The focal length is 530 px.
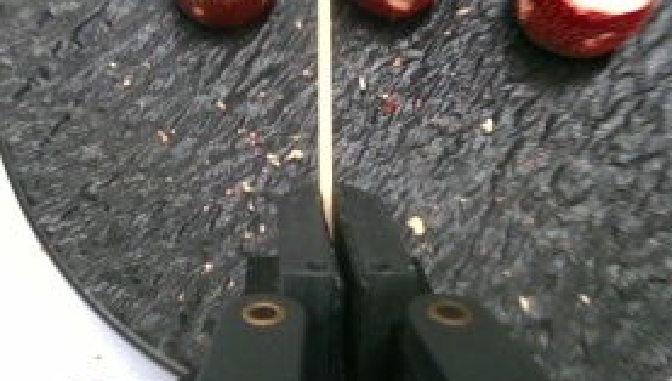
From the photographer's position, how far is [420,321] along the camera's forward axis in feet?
0.23

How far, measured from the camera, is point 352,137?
0.460 feet

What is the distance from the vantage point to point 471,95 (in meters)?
0.15

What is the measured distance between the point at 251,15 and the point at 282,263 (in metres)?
0.09

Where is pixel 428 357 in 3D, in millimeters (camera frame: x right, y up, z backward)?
(11, -20, -65)

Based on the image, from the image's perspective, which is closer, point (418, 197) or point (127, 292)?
point (127, 292)

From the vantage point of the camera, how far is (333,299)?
0.08 meters

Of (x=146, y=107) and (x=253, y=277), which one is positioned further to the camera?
(x=146, y=107)

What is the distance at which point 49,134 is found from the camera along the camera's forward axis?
12.0 centimetres

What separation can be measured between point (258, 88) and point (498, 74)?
0.07 metres

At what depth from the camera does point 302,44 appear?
0.15 meters

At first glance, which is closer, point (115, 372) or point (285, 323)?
point (285, 323)

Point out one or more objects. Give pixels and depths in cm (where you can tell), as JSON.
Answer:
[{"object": "thin wooden skewer", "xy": [321, 66]}, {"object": "round black plate", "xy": [124, 151], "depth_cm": 12.5}]

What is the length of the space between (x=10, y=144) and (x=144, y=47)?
0.04 metres

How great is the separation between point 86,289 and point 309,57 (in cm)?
8.4

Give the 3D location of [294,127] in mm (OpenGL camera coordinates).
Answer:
(-11, 17, -139)

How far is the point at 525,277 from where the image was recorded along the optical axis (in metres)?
0.13

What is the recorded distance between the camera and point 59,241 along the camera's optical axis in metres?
0.11
